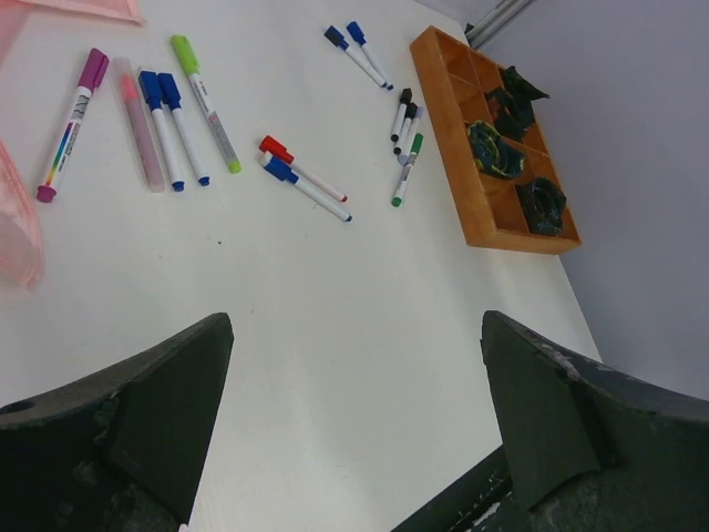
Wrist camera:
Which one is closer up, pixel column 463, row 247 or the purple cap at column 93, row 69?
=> The purple cap at column 93, row 69 is nearer.
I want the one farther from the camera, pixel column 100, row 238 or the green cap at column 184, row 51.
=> Looks like the green cap at column 184, row 51.
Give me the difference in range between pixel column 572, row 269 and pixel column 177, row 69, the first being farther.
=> Pixel column 572, row 269 is farther by 41.8 centimetres.
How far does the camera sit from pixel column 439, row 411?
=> Roughly 45.5 centimetres from the viewpoint.
